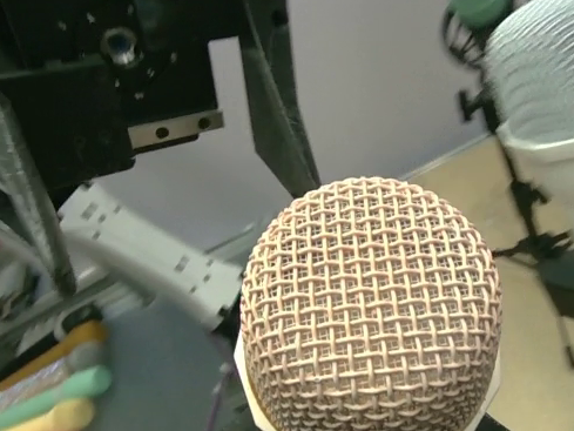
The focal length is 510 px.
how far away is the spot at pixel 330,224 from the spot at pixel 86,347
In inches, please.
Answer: About 31.3 in
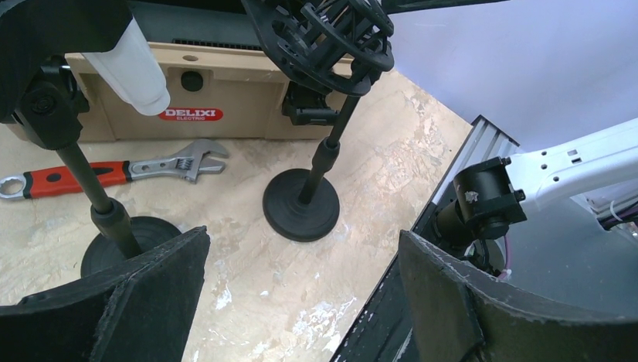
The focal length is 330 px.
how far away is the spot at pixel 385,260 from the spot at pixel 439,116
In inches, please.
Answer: About 13.5 in
